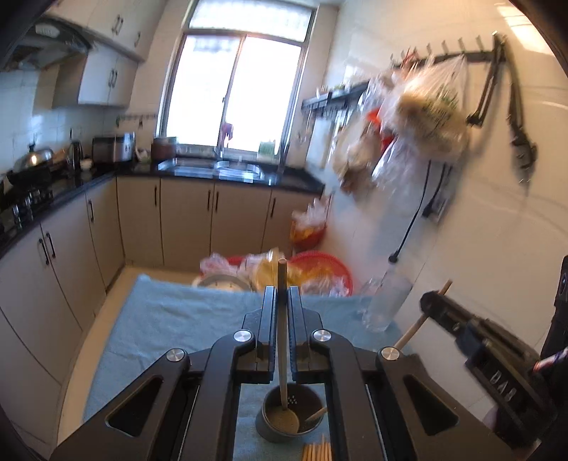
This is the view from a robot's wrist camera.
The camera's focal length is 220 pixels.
1. How far does the camera sit from the spot at (228, 59), in centimetres?
140.5
2. Estimate how far from the lens the spot at (368, 162) is. Measure in centimetres.
82.7
3. What is the depth value of the spot at (359, 226), in centimetres?
98.0
